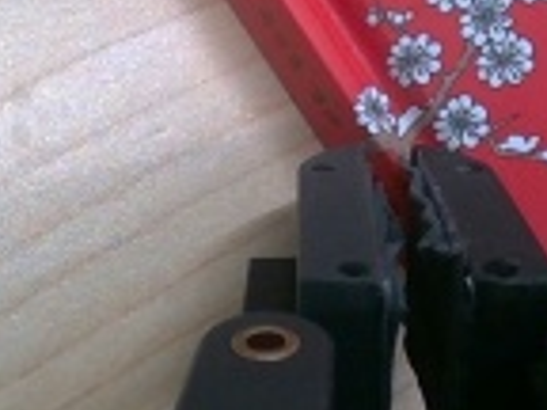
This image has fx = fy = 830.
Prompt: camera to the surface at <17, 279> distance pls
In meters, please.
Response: About 0.094 meters.

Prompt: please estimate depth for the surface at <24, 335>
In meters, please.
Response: Depth: 0.093 meters.

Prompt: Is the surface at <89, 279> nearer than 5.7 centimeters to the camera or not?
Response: nope

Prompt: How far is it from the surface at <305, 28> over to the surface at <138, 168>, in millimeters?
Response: roughly 27 millimeters

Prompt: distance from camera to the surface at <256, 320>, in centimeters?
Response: The camera is 7.2 centimeters from the surface at <256, 320>.

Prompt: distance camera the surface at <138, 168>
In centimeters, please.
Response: Close to 10.3 centimeters.

